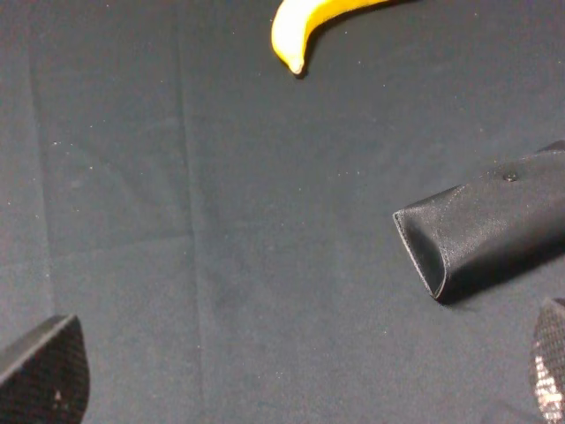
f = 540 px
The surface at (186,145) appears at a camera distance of 0.438 meters.
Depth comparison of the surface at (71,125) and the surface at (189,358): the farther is the surface at (71,125).
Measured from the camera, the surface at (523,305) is 0.365 meters away.
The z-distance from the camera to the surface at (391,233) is 0.394 meters.
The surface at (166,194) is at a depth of 0.413 meters.
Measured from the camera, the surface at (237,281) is 0.376 meters away.
